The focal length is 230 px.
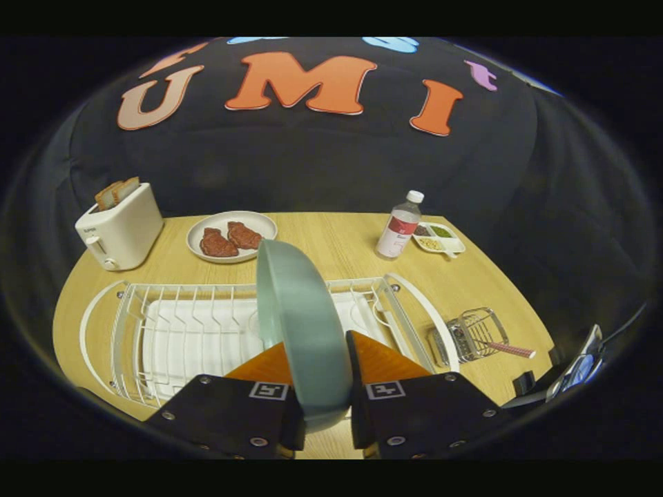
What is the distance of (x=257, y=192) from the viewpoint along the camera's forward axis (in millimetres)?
599

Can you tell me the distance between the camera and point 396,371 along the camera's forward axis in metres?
0.085

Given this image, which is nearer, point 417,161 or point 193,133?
point 193,133

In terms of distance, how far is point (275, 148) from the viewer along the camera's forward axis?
20.65 inches

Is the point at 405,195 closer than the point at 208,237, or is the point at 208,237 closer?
the point at 208,237

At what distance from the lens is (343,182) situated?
63.3cm

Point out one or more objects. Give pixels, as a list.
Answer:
- white wire dish rack (176,332)
- white toaster (119,225)
- spoon (512,349)
- phone (578,369)
- water bottle (400,226)
- small wire basket (474,332)

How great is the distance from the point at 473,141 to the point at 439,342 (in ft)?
2.429

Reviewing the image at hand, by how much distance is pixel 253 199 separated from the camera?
2.007 ft

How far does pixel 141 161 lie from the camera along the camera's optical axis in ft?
1.404

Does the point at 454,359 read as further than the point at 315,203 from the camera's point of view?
No

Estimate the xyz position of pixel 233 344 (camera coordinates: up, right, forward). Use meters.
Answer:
(-0.156, -0.138, 0.274)

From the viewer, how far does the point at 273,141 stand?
0.509m

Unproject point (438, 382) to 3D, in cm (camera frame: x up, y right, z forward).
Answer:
(-5.9, 4.3, 6.6)

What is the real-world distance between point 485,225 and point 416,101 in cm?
69.5

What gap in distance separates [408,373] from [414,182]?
707 mm

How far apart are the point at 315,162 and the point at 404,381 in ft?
1.987

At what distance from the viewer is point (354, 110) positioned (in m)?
0.484
